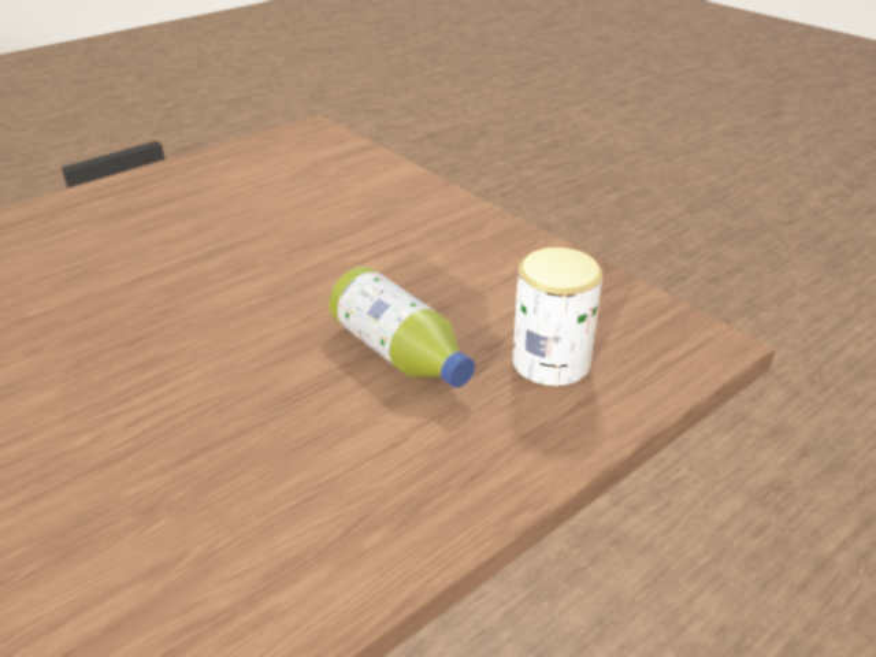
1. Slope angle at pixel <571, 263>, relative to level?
0 deg
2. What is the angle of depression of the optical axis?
36 deg
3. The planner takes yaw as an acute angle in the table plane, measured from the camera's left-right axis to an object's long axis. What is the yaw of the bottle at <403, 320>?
50 deg
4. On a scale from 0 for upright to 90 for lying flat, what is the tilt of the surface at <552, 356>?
0 deg
